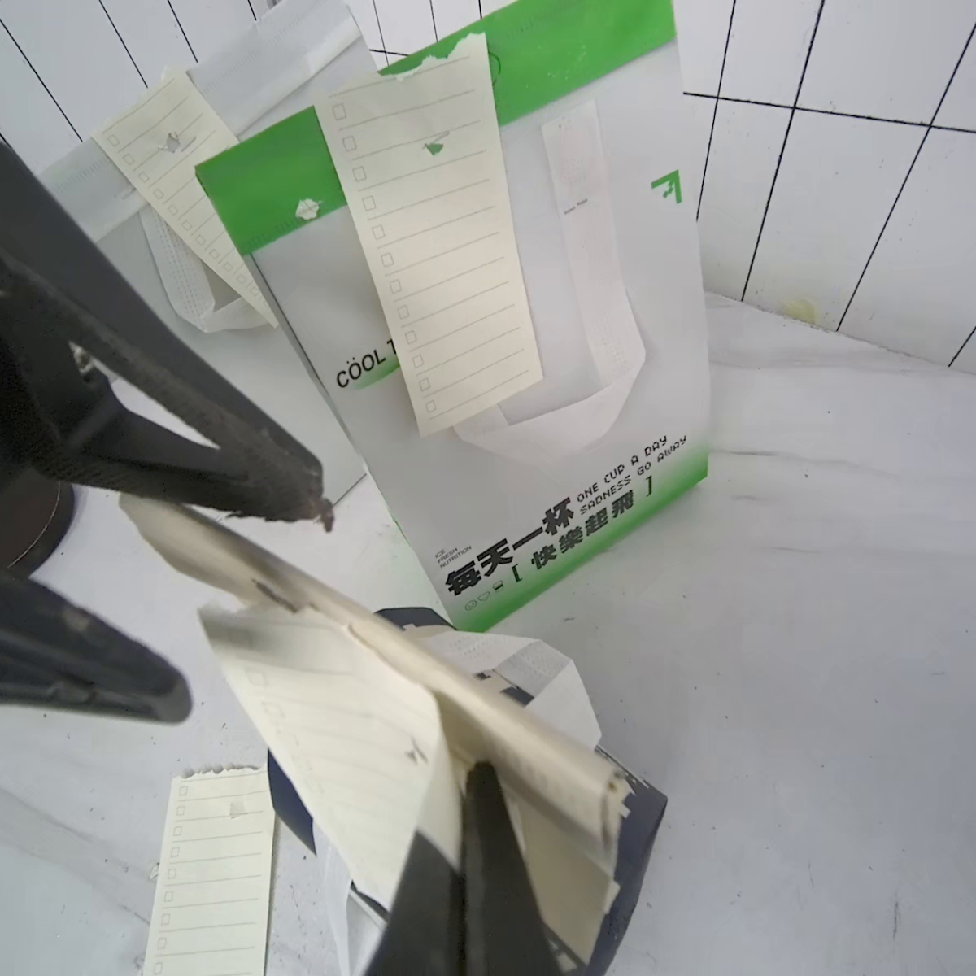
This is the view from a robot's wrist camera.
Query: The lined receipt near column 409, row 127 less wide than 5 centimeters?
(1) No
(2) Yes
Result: 1
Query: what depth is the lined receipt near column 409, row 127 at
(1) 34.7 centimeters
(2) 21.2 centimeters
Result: 2
